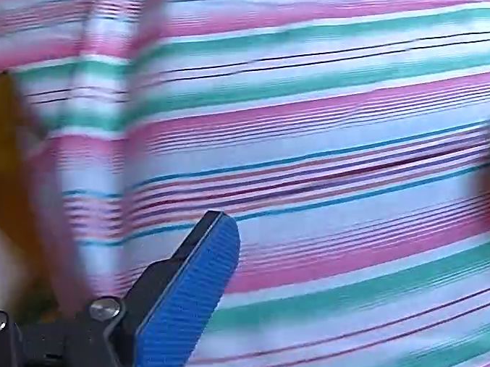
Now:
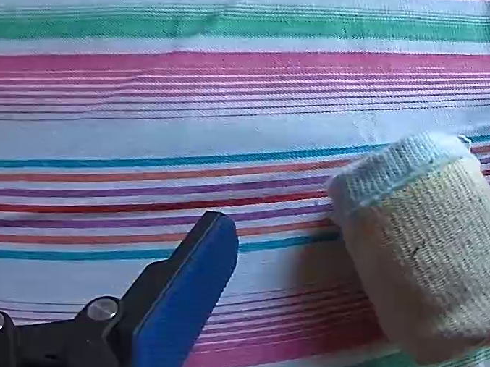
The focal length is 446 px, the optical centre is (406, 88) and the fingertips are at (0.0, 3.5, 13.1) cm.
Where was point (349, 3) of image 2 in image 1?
[459, 51]
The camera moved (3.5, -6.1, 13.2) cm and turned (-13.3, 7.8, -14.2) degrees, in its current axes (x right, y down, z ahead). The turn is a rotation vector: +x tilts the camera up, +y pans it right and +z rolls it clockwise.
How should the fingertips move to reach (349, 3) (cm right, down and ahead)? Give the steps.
Same point in image 1: (459, 51)
Lens distortion: small
With the camera's turn undone = (459, 51) rotated by (13.3, -7.8, 14.2) degrees = (420, -48)
Shift in x = 420 − 349 = 71 px
Pixels from centre = 420 − 406 = 14 px
Depth = (focal length × move right − pixels from centre × move ahead) / shift = (446 × 3.5 − 14 × 13.2) / 71 = (1561 − 184.8) / 71 = 1376.2 / 71 = 19.4 cm
Right of the camera ≈ -2.6 cm
Down from the camera ≈ -3.8 cm
From the fingertips = (right, down, depth) − fingertips = (-2.6, -3.8, 19.4) − (0.0, 3.5, 13.1) = (-2.6, -7.3, 6.3) cm
Would the fingertips close on that exact spot? no
